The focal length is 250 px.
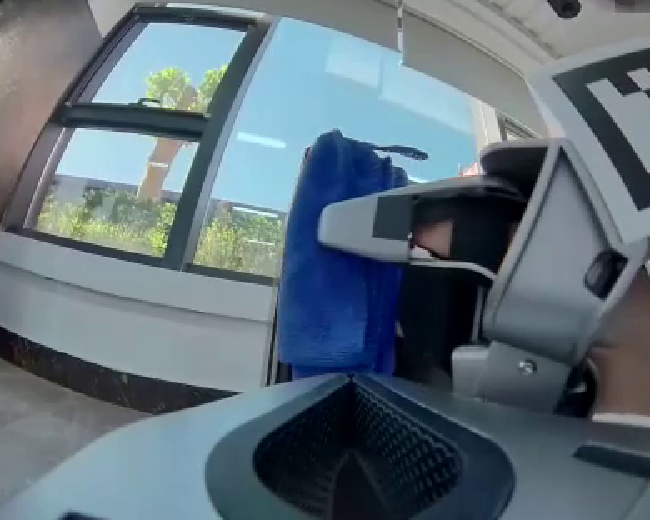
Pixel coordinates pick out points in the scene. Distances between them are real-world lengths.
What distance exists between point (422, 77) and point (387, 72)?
299mm

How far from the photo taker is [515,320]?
0.194 ft

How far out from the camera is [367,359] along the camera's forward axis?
12.5cm

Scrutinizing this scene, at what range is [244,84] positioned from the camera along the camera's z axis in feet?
3.49

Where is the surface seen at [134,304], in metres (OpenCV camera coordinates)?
(-0.511, 0.119, 0.593)

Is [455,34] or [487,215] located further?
[455,34]

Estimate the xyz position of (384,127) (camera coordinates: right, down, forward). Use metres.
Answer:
(0.324, -0.751, 1.291)

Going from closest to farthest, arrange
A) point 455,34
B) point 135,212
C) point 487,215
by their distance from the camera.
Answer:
point 487,215
point 135,212
point 455,34

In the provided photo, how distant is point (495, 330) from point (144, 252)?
117.6 cm

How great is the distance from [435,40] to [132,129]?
6.754 feet

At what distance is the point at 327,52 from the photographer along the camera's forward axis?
1.29 meters

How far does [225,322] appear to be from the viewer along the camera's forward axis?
640 millimetres

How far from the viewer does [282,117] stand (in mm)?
1144

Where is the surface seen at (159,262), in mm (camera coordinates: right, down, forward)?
(-624, 11, 870)

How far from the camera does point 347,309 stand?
0.13 m

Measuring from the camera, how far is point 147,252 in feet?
3.06

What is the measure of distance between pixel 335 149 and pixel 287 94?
1315 millimetres

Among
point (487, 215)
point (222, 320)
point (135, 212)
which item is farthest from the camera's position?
point (135, 212)

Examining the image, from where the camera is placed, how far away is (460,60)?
1.43 m

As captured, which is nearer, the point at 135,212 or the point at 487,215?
the point at 487,215

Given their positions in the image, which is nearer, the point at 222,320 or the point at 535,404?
the point at 535,404

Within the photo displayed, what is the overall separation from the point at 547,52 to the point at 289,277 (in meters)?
3.07

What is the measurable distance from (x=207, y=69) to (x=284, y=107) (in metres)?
0.50
